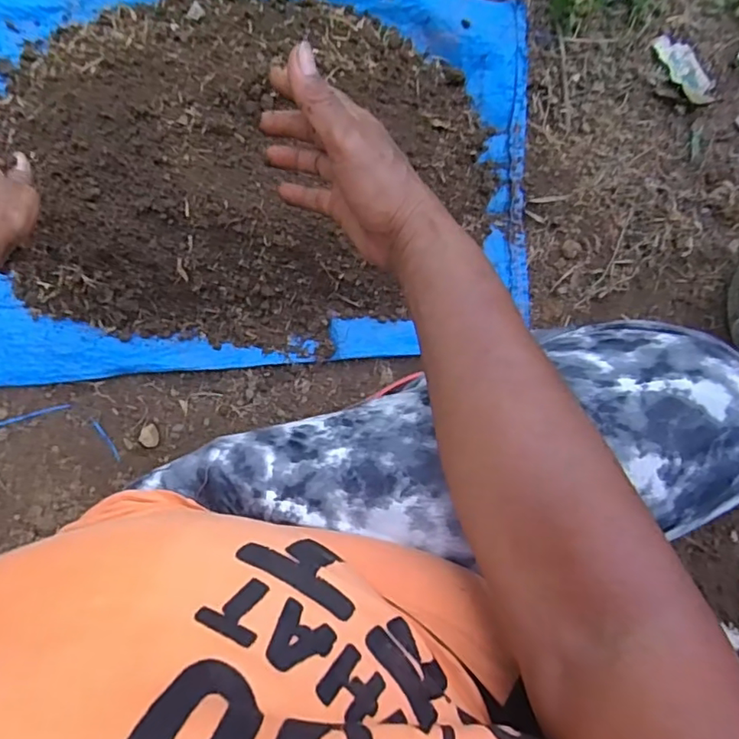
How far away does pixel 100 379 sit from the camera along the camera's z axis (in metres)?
0.683

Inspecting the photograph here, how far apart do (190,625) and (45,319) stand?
628mm

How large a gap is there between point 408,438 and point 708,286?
703 millimetres

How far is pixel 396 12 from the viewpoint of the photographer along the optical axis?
2.392ft

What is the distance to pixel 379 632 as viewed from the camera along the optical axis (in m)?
0.204

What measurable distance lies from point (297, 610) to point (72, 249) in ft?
1.931

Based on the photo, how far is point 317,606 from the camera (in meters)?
0.192

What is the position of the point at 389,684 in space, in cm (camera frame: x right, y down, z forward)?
(0.7, 10.8, 19.2)

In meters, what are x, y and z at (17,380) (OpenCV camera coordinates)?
(-0.421, 0.013, 0.670)

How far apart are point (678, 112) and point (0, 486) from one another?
1055 mm

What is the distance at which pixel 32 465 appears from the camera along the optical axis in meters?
0.684

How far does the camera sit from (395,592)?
0.958 ft

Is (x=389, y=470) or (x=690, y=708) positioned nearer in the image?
(x=690, y=708)

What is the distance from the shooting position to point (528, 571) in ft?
0.821

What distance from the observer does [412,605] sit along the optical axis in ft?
0.954

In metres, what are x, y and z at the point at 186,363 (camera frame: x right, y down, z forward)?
(-0.231, -0.007, 0.705)

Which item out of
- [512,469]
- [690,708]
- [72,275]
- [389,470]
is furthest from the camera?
[72,275]

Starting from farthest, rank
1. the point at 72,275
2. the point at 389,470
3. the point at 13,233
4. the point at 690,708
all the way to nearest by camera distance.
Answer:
the point at 72,275
the point at 13,233
the point at 389,470
the point at 690,708

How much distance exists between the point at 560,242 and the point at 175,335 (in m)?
0.539

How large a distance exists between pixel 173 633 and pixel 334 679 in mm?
53

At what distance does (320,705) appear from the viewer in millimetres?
166

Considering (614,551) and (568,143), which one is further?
(568,143)

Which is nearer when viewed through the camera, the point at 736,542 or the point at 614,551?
the point at 614,551
